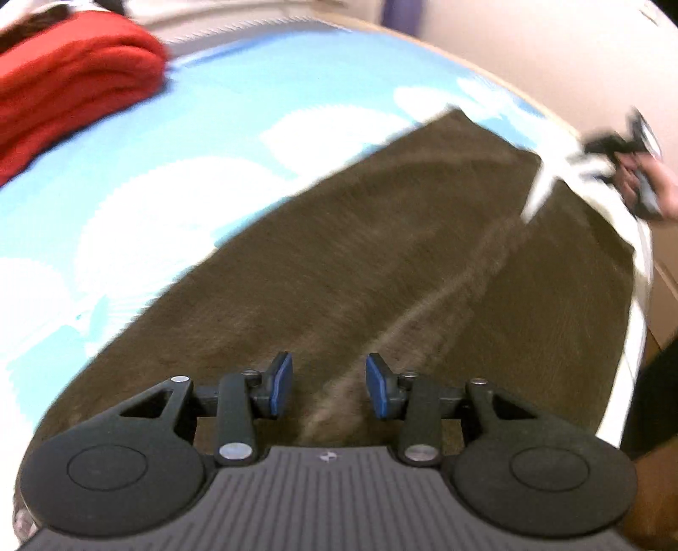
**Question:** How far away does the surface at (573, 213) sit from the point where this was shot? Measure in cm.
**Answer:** Approx. 39.1 cm

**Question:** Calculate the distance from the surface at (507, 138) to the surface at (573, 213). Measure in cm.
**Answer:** Approx. 21.1 cm

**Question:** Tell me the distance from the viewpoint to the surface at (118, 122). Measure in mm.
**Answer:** Approx. 417 mm

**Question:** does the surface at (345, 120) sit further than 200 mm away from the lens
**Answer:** Yes

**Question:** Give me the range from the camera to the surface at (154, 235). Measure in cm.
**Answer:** Approx. 28.5 cm

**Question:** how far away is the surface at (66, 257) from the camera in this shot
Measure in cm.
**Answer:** Approx. 25.6 cm

